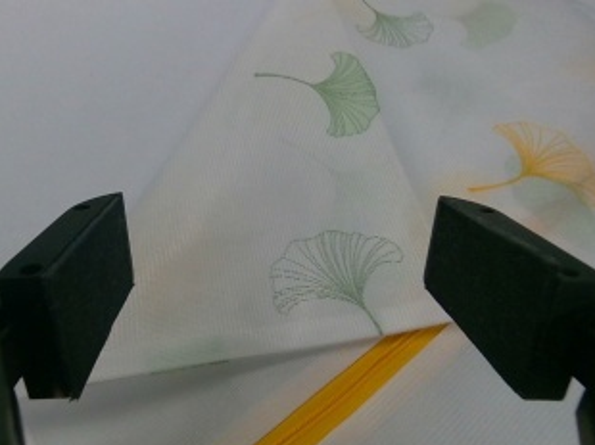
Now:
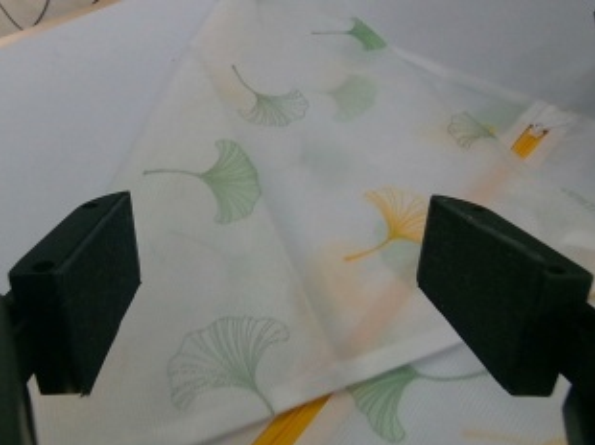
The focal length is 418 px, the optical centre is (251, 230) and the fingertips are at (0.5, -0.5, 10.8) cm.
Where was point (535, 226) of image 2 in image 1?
out of view
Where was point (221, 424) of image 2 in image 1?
[324, 335]
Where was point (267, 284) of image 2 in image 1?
[381, 203]
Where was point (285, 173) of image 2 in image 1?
[404, 95]
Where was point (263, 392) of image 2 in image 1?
[371, 310]
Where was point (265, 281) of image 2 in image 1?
[379, 199]
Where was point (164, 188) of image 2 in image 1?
[274, 94]
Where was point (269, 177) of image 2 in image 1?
[387, 96]
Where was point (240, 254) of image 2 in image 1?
[353, 170]
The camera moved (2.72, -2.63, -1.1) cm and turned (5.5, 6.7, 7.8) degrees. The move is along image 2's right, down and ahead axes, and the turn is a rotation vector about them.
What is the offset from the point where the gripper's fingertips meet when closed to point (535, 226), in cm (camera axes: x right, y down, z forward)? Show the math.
In image 1: out of view, so can't triangulate
Estimated depth ≈ 22.3 cm
Right of the camera = (x − centre x) × depth ÷ focal length = (535 − 251) × 22.3 ÷ 418 = 15.2 cm
Down from the camera = (y − centre y) × depth ÷ focal length = (226 − 230) × 22.3 ÷ 418 = -0.2 cm
Offset = (right, down, depth) − fingertips = (15.2, -0.2, 22.3) − (0.5, -0.5, 10.8) = (14.7, 0.3, 11.5) cm
If I closed now, would that point be between the fingertips? no
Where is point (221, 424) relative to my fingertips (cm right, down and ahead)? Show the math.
In image 1: (324, 335)
Lens distortion: small
Without the rotation = (324, 335) rotated by (-5.5, -6.7, -7.8) degrees = (292, 369)
Disparity in x = 292 − 221 = 71 px
Pixels from centre = 292 − 251 = 41 px
Depth = (focal length × move right − pixels from centre × move ahead) ÷ disparity = (418 × 2.72 − 41 × (-1.1)) ÷ 71 = (1136.96 − (-45.1)) ÷ 71 = 1182.06 ÷ 71 = 16.6 cm
Right of the camera = (x − centre x) × depth ÷ focal length = (221 − 251) × 16.6 ÷ 418 = -1.2 cm
Down from the camera = (y − centre y) × depth ÷ focal length = (424 − 230) × 16.6 ÷ 418 = 7.7 cm
Offset = (right, down, depth) − fingertips = (-1.2, 7.7, 16.6) − (0.5, -0.5, 10.8) = (-1.7, 8.2, 5.8) cm
If I closed now, would that point be between the fingertips? no
